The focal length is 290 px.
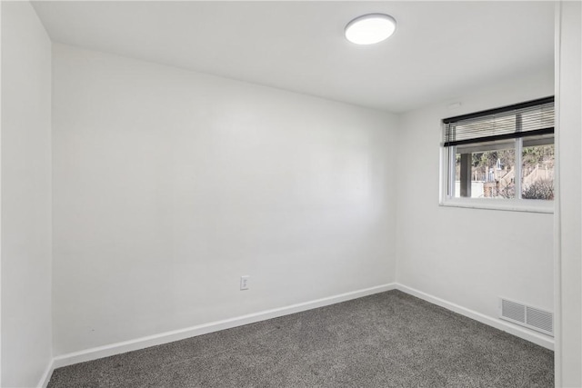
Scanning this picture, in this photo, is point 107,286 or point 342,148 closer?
point 107,286

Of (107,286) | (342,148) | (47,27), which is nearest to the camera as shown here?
(47,27)

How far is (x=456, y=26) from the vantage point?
1821 mm

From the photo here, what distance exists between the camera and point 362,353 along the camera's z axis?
7.59 feet

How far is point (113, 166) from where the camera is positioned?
7.36ft

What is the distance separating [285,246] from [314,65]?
5.77 feet

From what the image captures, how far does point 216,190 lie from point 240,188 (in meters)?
0.23

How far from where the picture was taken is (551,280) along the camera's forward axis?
2441 mm

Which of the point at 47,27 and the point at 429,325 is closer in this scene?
the point at 47,27

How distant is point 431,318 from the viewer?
2.95m

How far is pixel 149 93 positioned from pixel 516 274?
3617 millimetres

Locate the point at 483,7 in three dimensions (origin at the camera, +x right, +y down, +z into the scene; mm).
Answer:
(1094, -1061, 1640)

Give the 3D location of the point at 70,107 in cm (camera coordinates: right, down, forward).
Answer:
(-161, -63, 210)

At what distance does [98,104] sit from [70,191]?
0.68 meters

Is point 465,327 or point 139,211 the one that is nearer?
point 139,211

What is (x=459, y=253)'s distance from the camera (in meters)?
3.13

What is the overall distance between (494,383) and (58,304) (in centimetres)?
312

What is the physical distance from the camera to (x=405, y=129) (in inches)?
148

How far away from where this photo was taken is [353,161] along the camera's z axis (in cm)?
348

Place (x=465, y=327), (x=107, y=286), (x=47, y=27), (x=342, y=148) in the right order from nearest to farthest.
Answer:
(x=47, y=27) < (x=107, y=286) < (x=465, y=327) < (x=342, y=148)

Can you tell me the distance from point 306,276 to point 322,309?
406 mm

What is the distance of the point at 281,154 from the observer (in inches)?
117

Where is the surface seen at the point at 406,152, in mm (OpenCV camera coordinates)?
(1502, -542, 3732)
